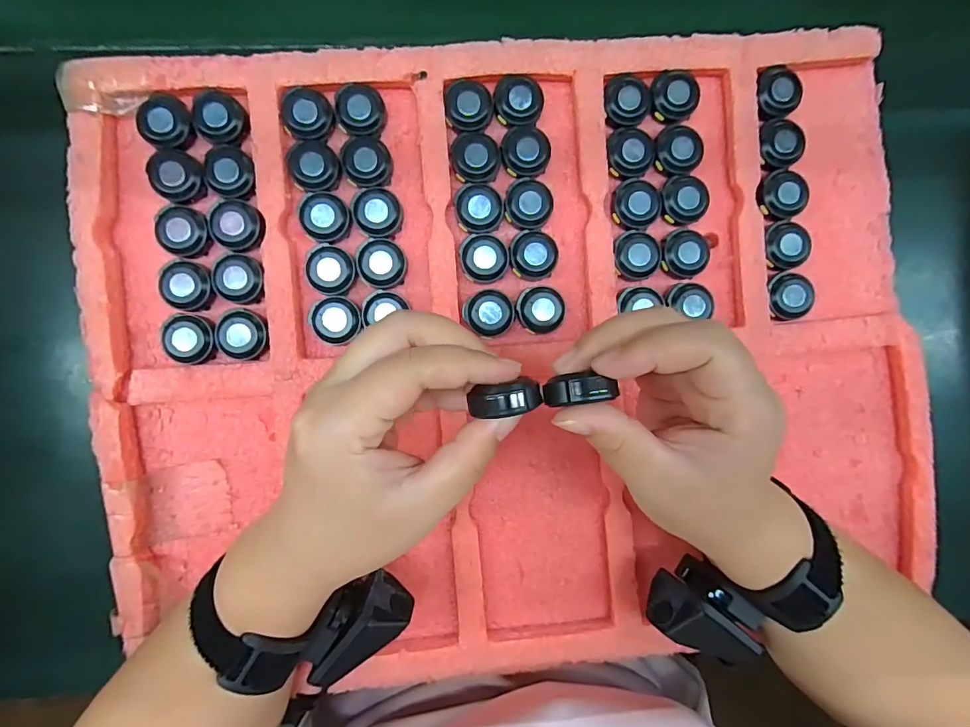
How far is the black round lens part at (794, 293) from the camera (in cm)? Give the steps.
Endpoints: (791, 272), (791, 320)
Actual size: about 3.1 cm
Size in the image = 320 - 272 = 48 px
Focal length: about 470 px
Depth = focal length * actual size / size in the image = 470 * 3.1 / 48 = 30.4 cm
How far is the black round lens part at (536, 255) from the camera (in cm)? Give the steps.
Endpoints: (533, 230), (533, 279)
Actual size: about 3.0 cm
Size in the image = 279 - 230 = 49 px
Depth = focal length * actual size / size in the image = 470 * 3.0 / 49 = 28.8 cm
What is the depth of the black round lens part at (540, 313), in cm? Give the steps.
Endpoints: (516, 310), (565, 310)
Actual size: about 3.0 cm
Size in the image = 565 - 516 = 49 px
Depth = focal length * actual size / size in the image = 470 * 3.0 / 49 = 28.8 cm
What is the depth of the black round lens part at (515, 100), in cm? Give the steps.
Endpoints: (518, 75), (518, 125)
Actual size: about 3.1 cm
Size in the image = 125 - 75 = 50 px
Depth = focal length * actual size / size in the image = 470 * 3.1 / 50 = 29.1 cm
